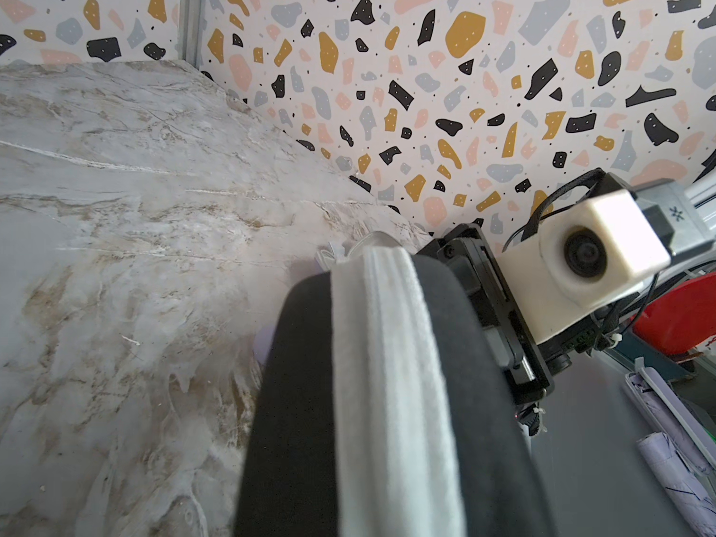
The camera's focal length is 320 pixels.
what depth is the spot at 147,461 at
From where the picture was taken, the spot at 147,461 is about 24.5 centimeters away.
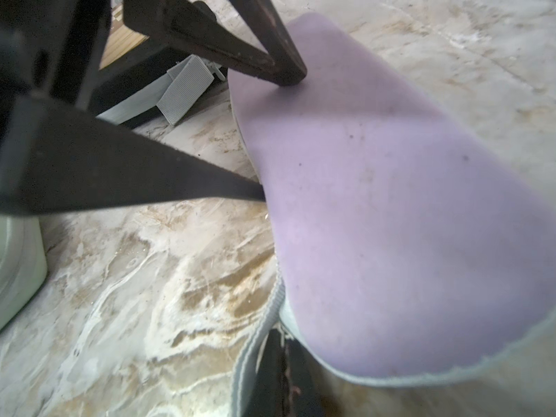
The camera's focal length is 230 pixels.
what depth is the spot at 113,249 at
From where the picture was taken, the spot at 113,249 is about 17.4 centimeters away.
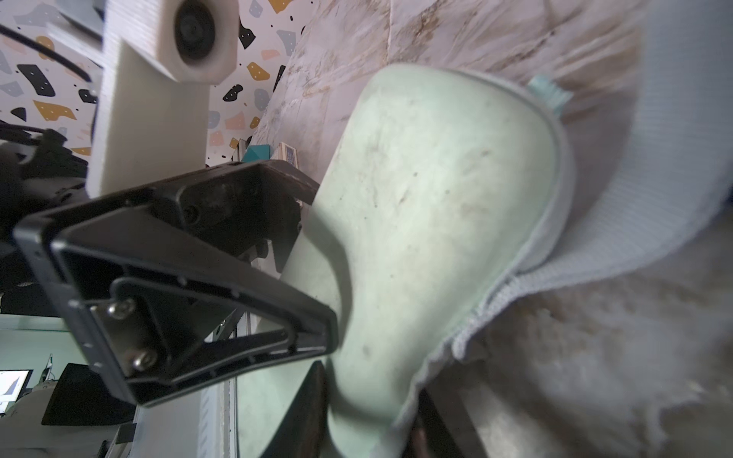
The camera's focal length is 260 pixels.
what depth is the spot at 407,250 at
From where the picture was taken, the spot at 407,250 is about 7.0 centimeters away.
